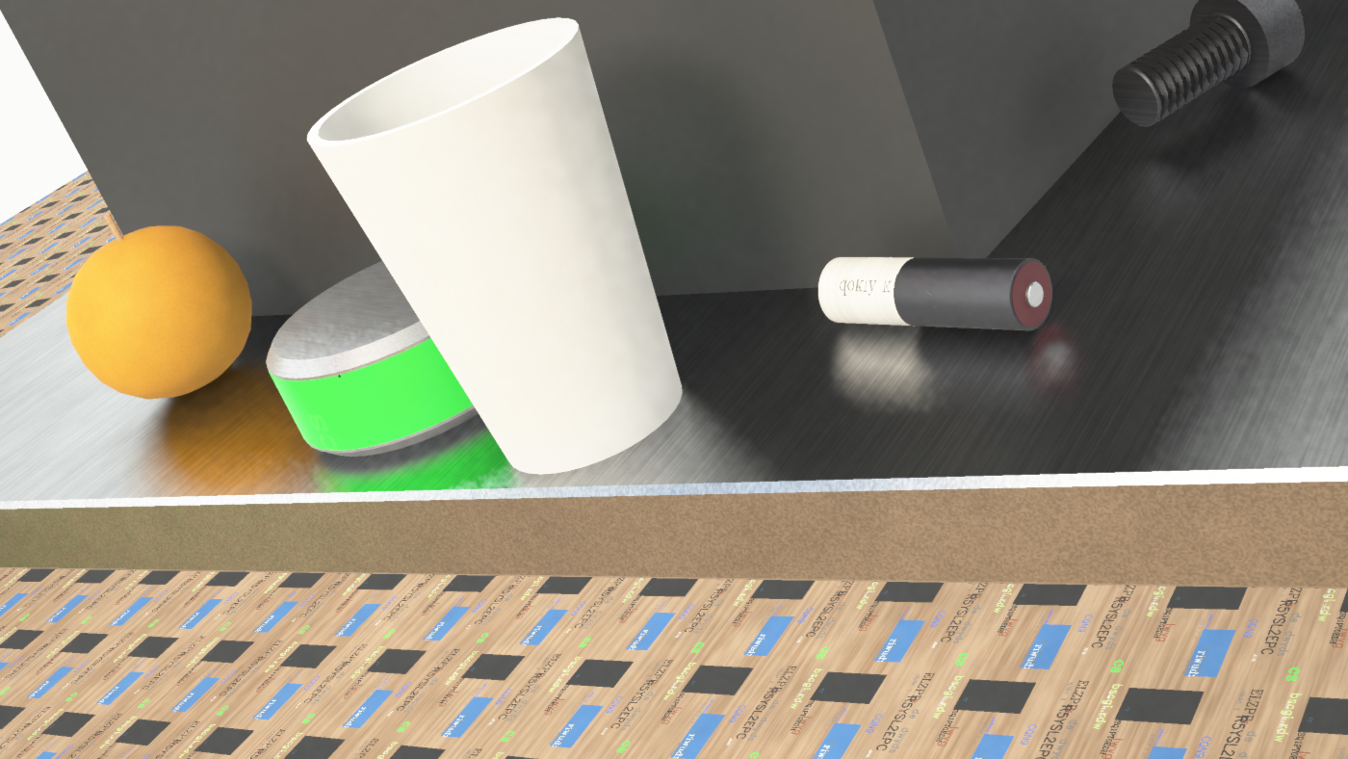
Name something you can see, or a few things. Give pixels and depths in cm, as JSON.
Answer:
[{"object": "bolt", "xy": [1210, 56], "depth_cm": 51.0}, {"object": "battery", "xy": [937, 292], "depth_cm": 44.6}]

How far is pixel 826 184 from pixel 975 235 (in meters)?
0.044

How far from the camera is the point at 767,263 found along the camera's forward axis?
521 mm

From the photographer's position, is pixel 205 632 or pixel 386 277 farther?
pixel 205 632

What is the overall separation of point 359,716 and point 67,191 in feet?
12.964

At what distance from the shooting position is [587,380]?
1.487ft

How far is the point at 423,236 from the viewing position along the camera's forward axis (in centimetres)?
43.2

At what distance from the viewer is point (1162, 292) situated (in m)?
0.431

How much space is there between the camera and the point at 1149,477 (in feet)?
1.188

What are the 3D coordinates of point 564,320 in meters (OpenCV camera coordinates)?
(-0.028, -0.015, 0.444)

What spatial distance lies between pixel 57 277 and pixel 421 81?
4.230m

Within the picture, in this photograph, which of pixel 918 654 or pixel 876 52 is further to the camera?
pixel 918 654

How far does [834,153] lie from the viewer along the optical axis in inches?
19.01

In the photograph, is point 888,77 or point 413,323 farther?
point 413,323

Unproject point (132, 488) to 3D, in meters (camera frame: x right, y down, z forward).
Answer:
(-0.182, 0.037, 0.580)

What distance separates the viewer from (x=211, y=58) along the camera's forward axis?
2.054ft

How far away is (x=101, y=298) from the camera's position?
2.009 feet

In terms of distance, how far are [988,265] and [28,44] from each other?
1.429 ft
